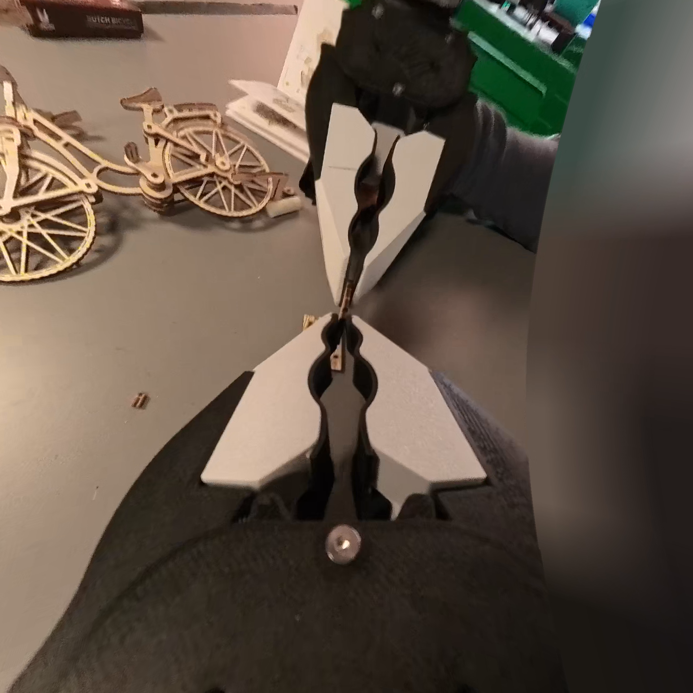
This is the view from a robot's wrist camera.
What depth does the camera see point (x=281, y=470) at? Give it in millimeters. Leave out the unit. 66
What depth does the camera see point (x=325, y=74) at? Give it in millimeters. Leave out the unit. 151
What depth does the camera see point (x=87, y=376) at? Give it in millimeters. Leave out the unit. 132
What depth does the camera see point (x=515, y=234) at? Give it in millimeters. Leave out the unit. 313
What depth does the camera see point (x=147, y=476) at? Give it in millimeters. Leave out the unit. 65
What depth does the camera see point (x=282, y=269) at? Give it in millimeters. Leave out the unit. 199
